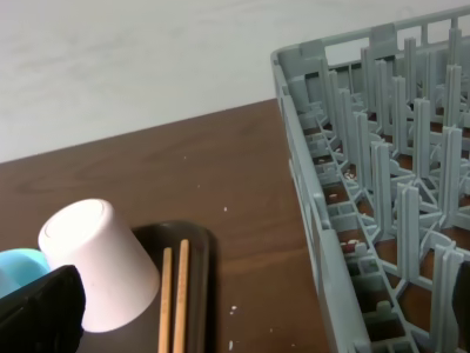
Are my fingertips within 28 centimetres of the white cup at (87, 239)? Yes.
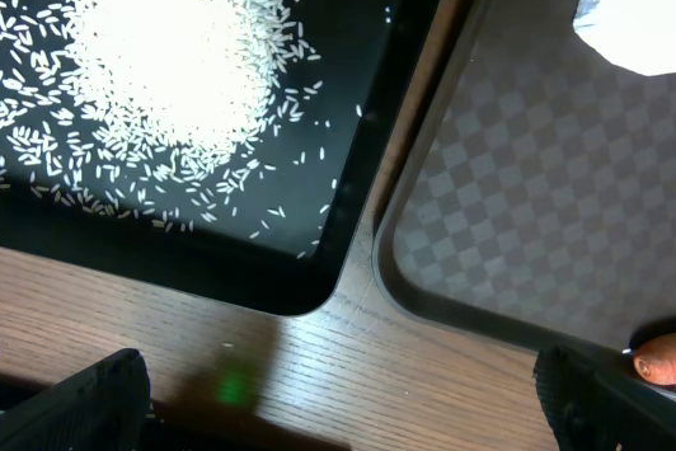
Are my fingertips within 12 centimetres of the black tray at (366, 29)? No.
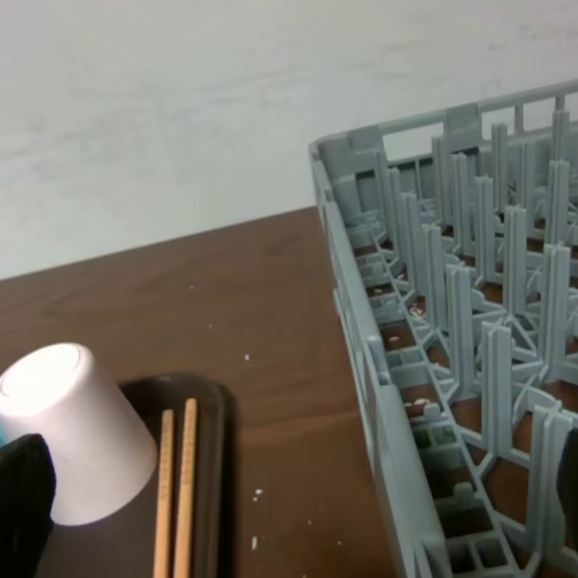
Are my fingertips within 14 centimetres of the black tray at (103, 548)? No.
